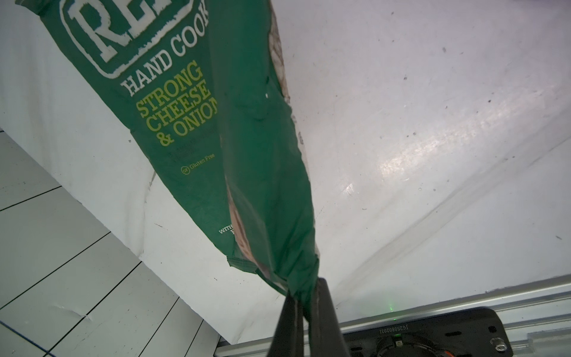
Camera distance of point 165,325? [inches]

13 inches.

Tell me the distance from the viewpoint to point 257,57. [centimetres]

7 centimetres.

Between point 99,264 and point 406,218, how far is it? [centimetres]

41 centimetres.

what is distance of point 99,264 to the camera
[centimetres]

30 centimetres.

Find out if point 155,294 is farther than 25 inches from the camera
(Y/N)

N.

